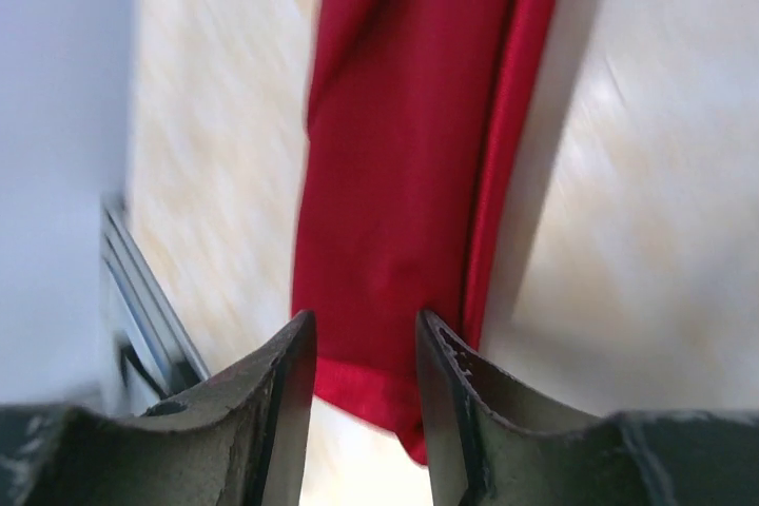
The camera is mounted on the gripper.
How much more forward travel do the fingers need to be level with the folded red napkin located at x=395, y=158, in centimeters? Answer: About 4 centimeters.
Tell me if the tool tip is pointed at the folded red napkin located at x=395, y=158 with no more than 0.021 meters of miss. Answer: No.
